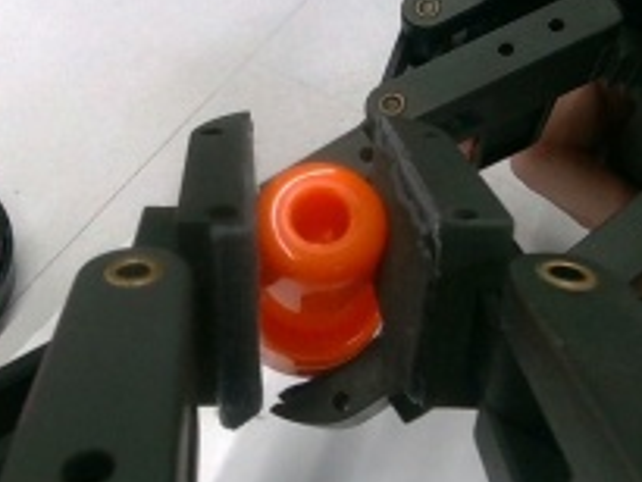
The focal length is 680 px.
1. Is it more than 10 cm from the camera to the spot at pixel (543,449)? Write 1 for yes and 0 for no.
0
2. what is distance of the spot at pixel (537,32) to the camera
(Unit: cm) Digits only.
12.9
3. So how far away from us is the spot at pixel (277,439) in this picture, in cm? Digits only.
17.5
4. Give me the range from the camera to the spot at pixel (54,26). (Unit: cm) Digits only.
25.4
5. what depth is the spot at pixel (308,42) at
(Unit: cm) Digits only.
28.8
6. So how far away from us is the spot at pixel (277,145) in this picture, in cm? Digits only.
24.4
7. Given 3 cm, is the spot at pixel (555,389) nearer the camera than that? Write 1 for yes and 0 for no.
0
